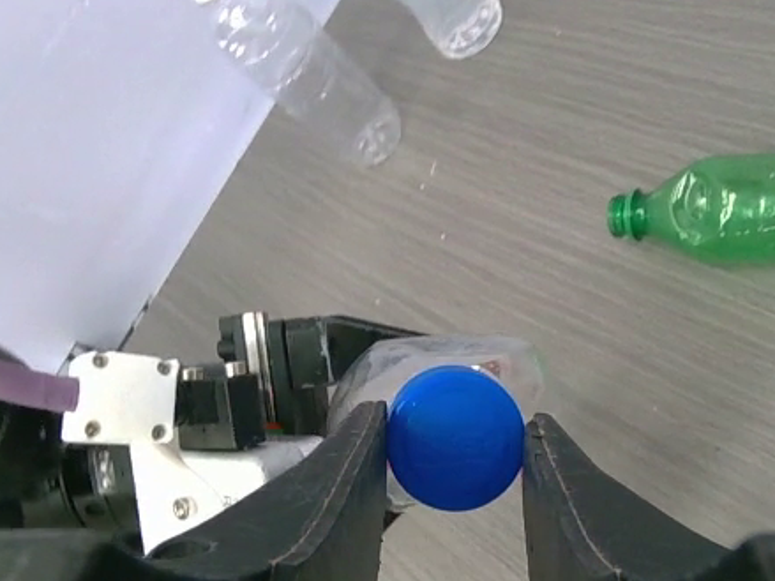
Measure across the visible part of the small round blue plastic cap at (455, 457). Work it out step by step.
True span ≈ 3.0 cm
Opposite edges: (455, 366), (455, 511)
Apparent span = 511 - 366 = 145 px
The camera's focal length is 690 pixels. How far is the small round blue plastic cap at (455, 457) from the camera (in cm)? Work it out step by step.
Distance = focal length · true span / apparent span = 690 · 3.0 / 145 = 14.3 cm
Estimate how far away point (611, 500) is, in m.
0.09
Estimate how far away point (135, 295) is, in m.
0.76
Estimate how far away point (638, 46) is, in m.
0.50
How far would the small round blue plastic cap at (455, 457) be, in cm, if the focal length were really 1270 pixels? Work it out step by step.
Distance = focal length · true span / apparent span = 1270 · 3.0 / 145 = 26.3 cm
